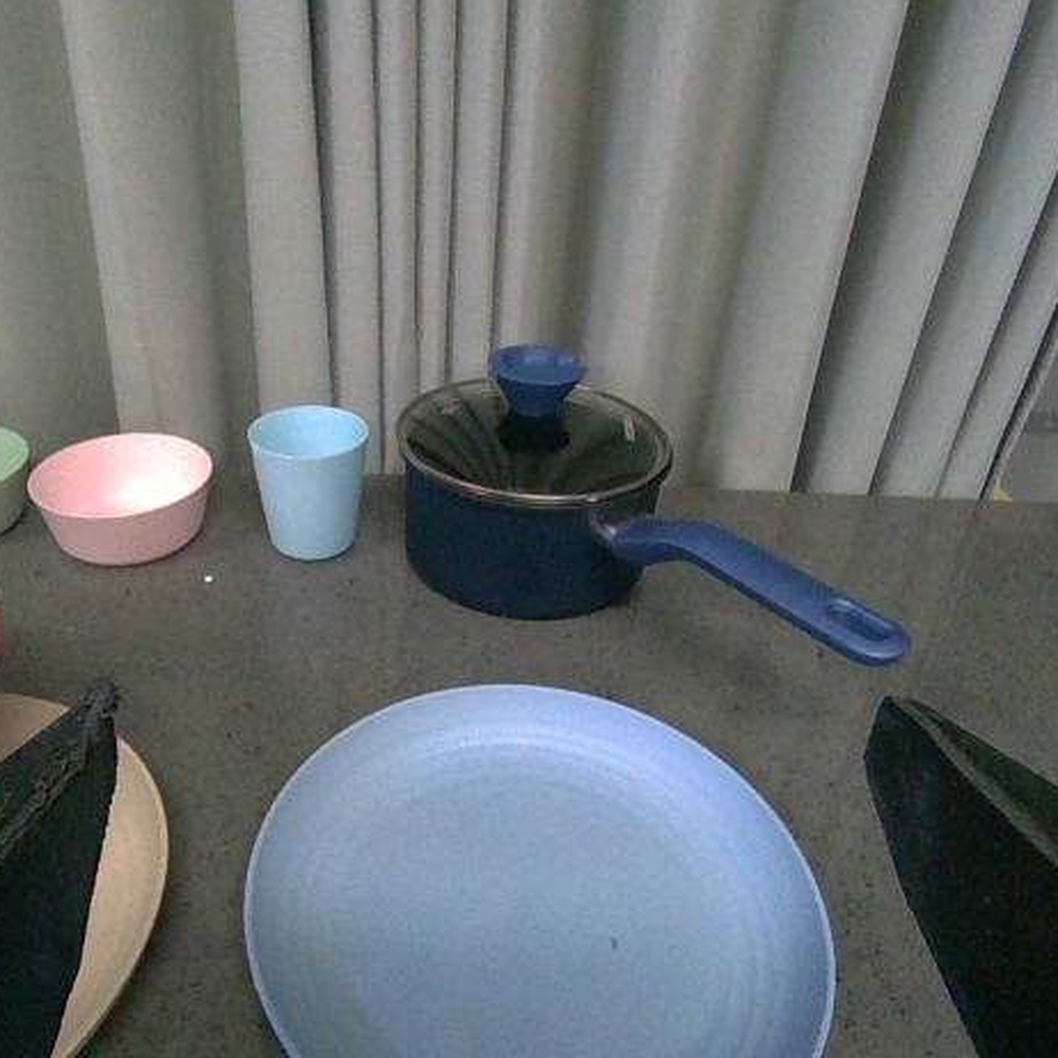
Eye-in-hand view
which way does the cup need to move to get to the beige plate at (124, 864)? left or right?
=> left
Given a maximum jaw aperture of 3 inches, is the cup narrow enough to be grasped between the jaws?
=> yes
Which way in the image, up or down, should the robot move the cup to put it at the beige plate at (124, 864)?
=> down
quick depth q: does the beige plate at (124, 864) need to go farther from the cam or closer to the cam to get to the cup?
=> farther
